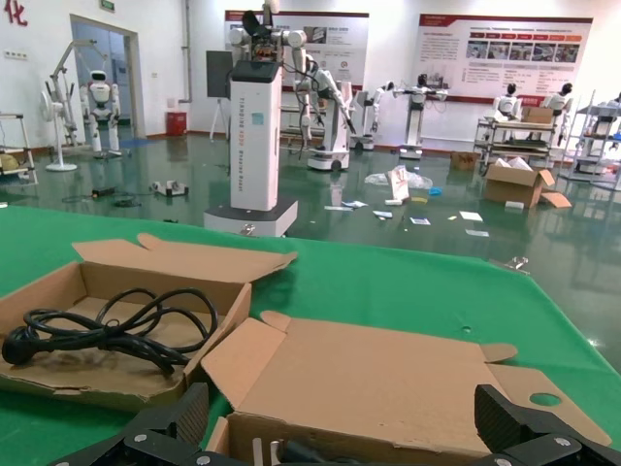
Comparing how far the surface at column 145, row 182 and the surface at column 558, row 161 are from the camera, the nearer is the surface at column 145, row 182.
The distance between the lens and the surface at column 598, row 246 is 3.38 metres.
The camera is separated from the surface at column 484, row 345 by 0.48 metres.
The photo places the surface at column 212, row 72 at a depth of 6.75 metres.
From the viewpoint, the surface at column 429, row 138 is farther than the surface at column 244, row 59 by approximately 4.23 metres.
